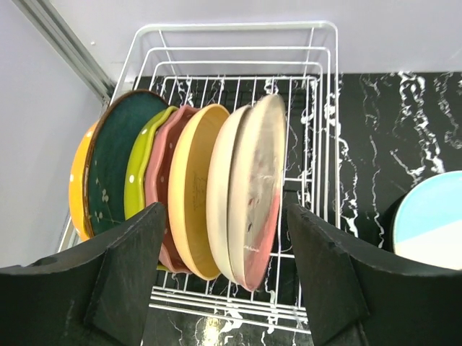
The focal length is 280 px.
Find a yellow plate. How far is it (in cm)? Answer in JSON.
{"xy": [191, 187], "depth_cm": 24.7}
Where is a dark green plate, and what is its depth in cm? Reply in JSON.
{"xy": [116, 162], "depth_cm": 28.7}
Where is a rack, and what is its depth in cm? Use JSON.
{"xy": [317, 86], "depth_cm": 49.5}
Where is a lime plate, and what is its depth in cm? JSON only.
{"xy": [138, 169], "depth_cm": 25.3}
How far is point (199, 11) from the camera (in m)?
0.416
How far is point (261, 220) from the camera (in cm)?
29.9
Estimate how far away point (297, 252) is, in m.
0.134
